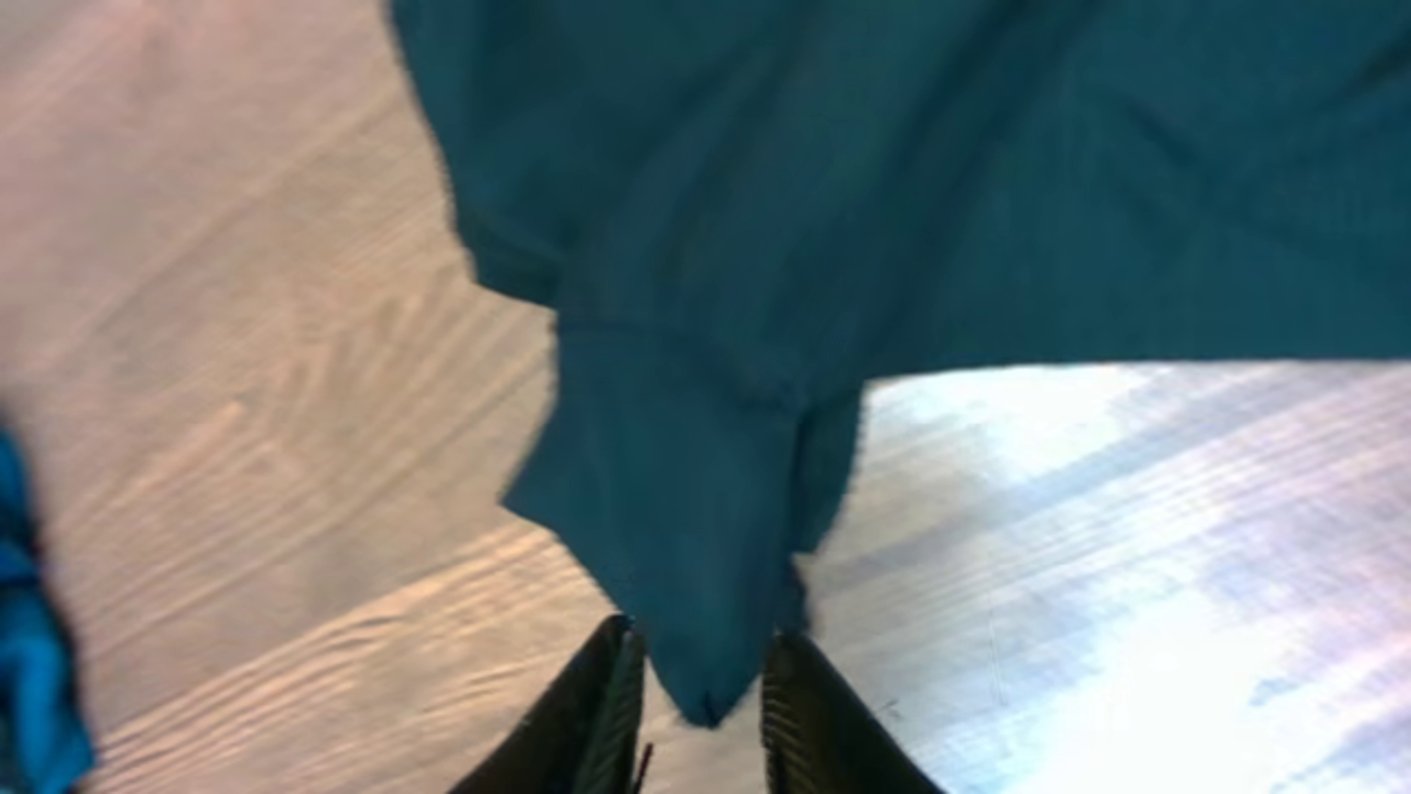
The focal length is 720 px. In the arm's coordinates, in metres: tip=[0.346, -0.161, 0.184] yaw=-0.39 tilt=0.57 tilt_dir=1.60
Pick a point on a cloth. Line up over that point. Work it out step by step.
Cloth: pixel (816, 195)
Going straight down, the gripper lands at: (827, 514)
Offset right in the picture: about -0.001 m
Offset up in the picture: about 0.118 m
Picture right, in the arm's axes = (cos(yaw), sin(yaw)) = (cos(-0.39), sin(-0.39)) = (0.925, -0.380)
Picture up, in the arm's axes = (-sin(yaw), cos(yaw)) = (0.380, 0.925)
Move = offset right * picture right + offset up * picture up = -0.001 * (0.925, -0.380) + 0.118 * (0.380, 0.925) = (0.044, 0.110) m
Goal = tip + move = (0.346, -0.161) + (0.044, 0.110) = (0.390, -0.051) m
Length of the move = sqrt(0.044^2 + 0.110^2) = 0.118 m
Lined up to begin with (within 0.02 m)? 0.118 >= 0.02, so no
